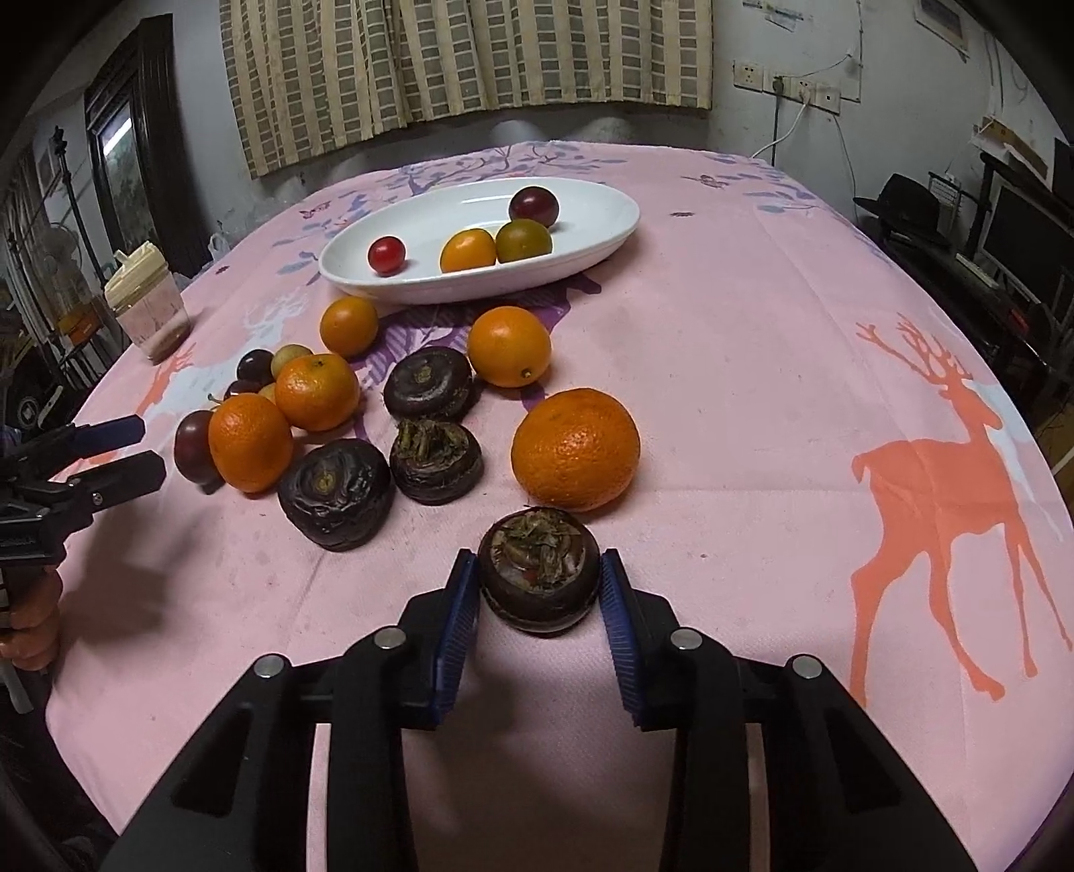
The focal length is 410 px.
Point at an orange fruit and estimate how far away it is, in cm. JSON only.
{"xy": [576, 449], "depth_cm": 12.6}
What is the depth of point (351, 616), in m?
0.12
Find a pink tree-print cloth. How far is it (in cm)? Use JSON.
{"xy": [732, 325], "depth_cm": 20.8}
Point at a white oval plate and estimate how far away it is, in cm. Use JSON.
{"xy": [598, 216], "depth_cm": 30.7}
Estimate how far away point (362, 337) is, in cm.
21.7
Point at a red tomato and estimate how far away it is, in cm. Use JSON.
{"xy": [386, 252], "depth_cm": 26.6}
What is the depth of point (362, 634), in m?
0.12
